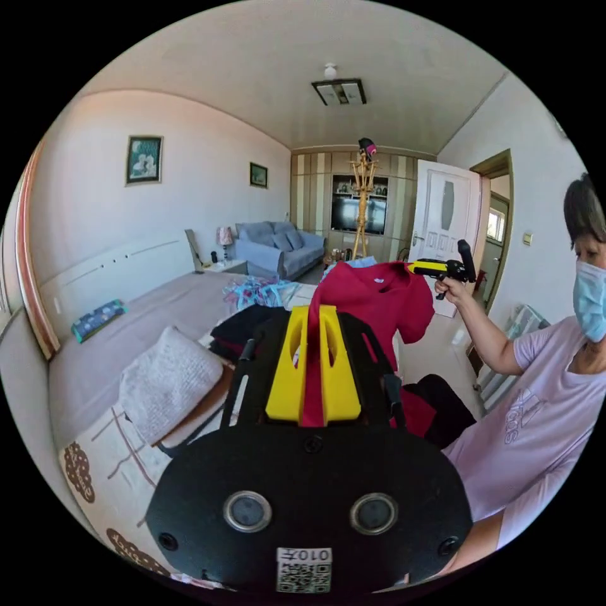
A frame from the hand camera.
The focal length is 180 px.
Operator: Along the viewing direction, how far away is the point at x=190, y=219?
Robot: Depth: 1.85 metres.
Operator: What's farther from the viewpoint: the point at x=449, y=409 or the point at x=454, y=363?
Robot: Looks like the point at x=454, y=363.
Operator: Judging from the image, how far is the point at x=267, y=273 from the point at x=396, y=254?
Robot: Somewhere around 2.99 metres.
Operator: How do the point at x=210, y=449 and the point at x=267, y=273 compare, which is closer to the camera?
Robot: The point at x=210, y=449 sits closer.
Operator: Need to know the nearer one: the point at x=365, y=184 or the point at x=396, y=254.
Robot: Going with the point at x=365, y=184.
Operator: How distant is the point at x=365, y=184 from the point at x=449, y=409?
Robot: It's about 2.05 metres.
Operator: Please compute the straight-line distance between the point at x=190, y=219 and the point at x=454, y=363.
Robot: Straight line: 3.61 metres.
